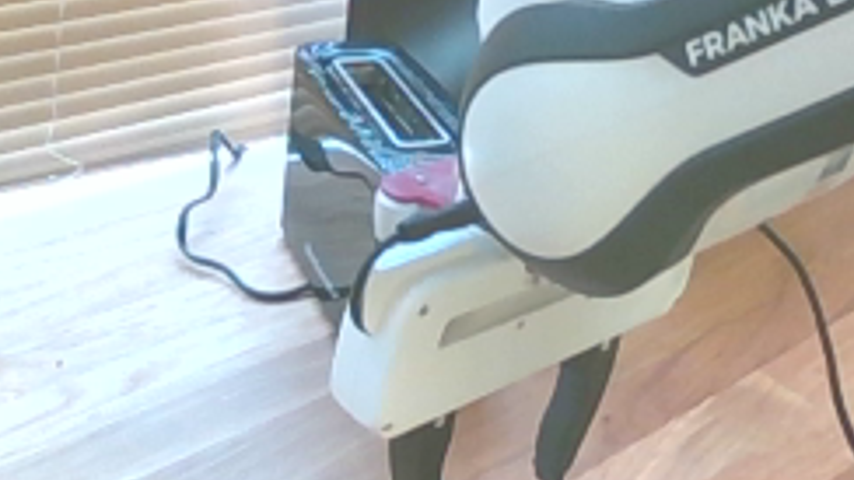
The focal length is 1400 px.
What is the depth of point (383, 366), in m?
0.572
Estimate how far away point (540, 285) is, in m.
0.626
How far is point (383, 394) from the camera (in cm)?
57.8
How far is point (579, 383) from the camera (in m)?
0.698
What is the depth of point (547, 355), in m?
0.649
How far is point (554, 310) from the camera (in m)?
0.638
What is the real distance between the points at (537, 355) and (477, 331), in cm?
4.9
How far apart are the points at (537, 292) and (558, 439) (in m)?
0.125
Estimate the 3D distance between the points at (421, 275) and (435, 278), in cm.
0.6
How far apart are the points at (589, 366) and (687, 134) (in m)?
0.295
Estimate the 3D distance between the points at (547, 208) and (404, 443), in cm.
23.9
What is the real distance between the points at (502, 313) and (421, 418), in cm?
5.8
